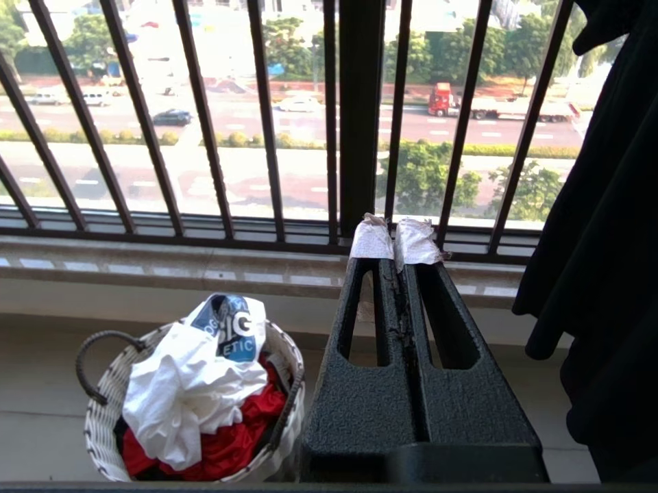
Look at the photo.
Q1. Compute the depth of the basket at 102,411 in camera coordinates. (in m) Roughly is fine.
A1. 0.79 m

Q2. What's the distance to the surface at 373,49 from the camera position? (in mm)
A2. 788 mm

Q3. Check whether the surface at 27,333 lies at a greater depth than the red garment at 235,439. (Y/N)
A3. Y

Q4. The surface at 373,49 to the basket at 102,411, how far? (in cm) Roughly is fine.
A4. 80 cm

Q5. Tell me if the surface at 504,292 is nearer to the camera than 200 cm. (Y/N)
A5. Y

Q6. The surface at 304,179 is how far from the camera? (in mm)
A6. 1035 mm

